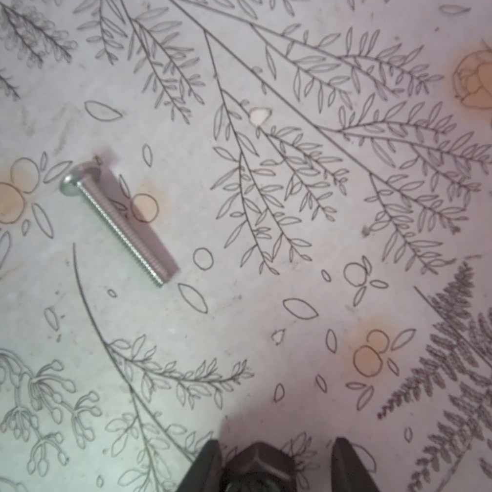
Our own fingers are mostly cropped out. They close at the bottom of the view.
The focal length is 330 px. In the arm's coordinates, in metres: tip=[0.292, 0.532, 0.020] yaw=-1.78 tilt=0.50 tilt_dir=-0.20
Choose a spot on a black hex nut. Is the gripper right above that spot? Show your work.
Black hex nut: pixel (259, 479)
Where the gripper would land: (277, 463)
Gap right in the picture ≈ -0.005 m
Gap up in the picture ≈ -0.001 m
Picture right, in the arm's axes = (cos(yaw), sin(yaw)) = (cos(-1.78), sin(-1.78)) = (-0.208, -0.978)
Picture up, in the arm's axes = (-sin(yaw), cos(yaw)) = (0.978, -0.208)
Move = gap right · picture right + gap up · picture up = -0.005 · (-0.208, -0.978) + (-0.001) · (0.978, -0.208) = (0.000, 0.005) m
New position = tip + move = (0.292, 0.532) + (0.000, 0.005) = (0.292, 0.537) m
Distance to move = √(0.000² + 0.005²) = 0.005 m
Lined up (within 0.02 m)? 0.005 < 0.02, so yes
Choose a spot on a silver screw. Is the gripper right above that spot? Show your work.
Silver screw: pixel (80, 181)
Where the gripper would land: (277, 463)
Gap right in the picture ≈ -0.058 m
Gap up in the picture ≈ 0.076 m
Picture right, in the arm's axes = (cos(yaw), sin(yaw)) = (cos(-1.78), sin(-1.78)) = (-0.208, -0.978)
Picture up, in the arm's axes = (-sin(yaw), cos(yaw)) = (0.978, -0.208)
Move = gap right · picture right + gap up · picture up = -0.058 · (-0.208, -0.978) + 0.076 · (0.978, -0.208) = (0.086, 0.041) m
New position = tip + move = (0.292, 0.532) + (0.086, 0.041) = (0.378, 0.573) m
Distance to move = √(0.086² + 0.041²) = 0.095 m
Lined up (within 0.02 m)? 0.095 ≥ 0.02, so no
